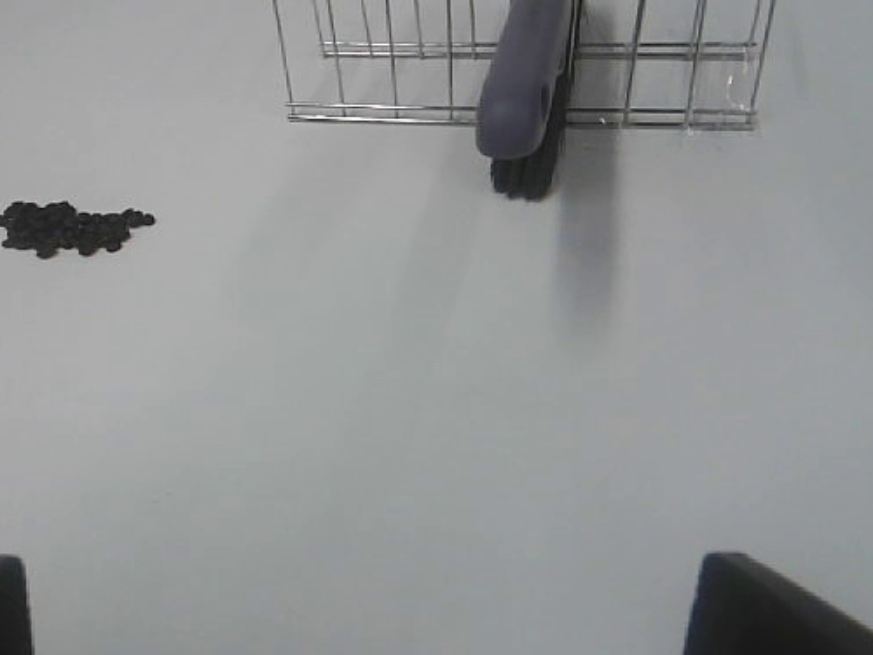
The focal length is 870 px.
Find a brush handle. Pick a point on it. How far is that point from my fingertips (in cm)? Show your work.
Where the fingertips would meet: at (359, 615), depth ≈ 12.0 cm
Brush handle: at (526, 65), depth ≈ 36.8 cm
Ahead = object depth − fingertip depth = 36.8 − 12.0 = 24.8 cm
Right of the fingertips ≈ 7.0 cm
Down from the fingertips ≈ -16.7 cm
Distance = √(ahead² + right² + down²) = √(24.8² + 7.0² + (-16.7)²) = 30.7 cm
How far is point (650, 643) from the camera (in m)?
0.34
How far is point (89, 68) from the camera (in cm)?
66.6
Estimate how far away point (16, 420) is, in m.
0.45
